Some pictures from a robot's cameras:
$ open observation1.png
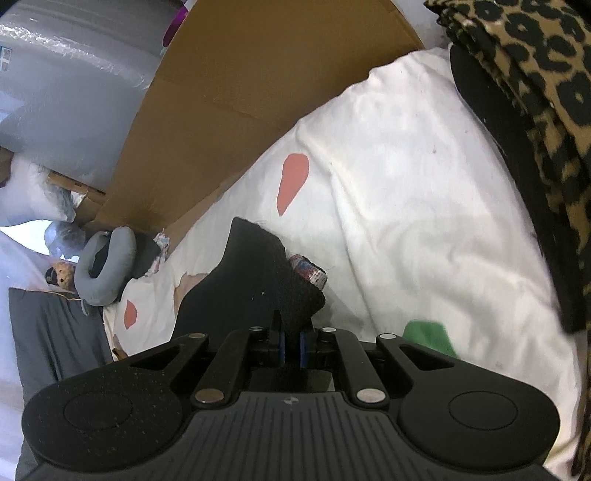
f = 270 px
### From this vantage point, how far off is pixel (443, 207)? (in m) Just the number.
0.166

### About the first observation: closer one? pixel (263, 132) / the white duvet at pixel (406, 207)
white duvet at pixel (406, 207)

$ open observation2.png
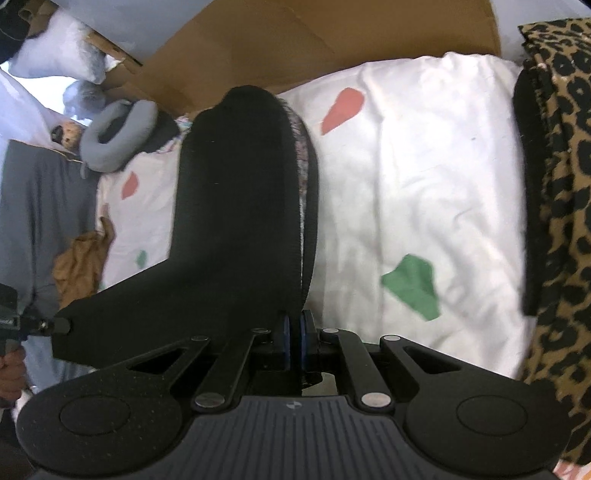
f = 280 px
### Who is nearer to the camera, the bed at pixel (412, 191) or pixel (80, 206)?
bed at pixel (412, 191)

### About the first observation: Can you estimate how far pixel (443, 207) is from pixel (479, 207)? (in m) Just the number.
0.026

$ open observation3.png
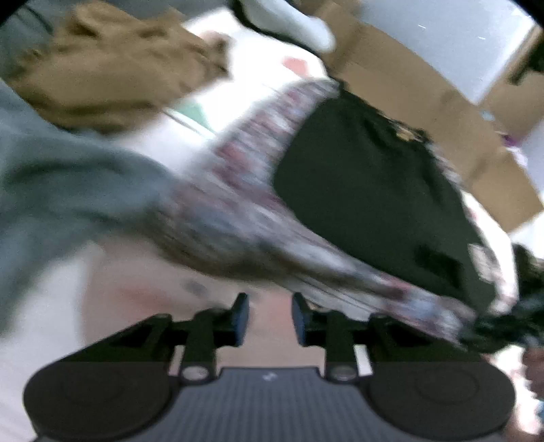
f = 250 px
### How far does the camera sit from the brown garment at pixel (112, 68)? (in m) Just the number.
0.174

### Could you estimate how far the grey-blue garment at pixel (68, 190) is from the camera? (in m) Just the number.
0.141

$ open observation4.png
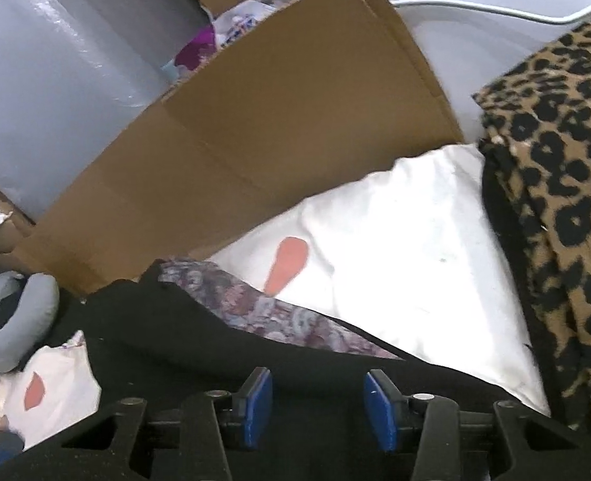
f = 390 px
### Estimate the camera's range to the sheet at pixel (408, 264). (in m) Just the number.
0.294

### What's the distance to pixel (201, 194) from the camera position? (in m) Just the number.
0.516

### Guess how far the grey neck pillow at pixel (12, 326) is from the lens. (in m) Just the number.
0.633

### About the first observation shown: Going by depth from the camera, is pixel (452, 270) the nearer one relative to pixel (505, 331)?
no

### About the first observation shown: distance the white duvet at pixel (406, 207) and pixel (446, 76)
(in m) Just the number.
0.124

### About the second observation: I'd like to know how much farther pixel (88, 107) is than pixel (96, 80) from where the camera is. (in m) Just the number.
0.113

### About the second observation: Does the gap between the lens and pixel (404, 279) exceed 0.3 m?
no

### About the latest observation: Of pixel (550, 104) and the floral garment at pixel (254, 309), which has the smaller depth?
pixel (550, 104)

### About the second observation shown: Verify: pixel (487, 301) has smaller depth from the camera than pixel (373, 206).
yes

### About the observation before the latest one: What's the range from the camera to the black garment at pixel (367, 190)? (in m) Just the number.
0.310

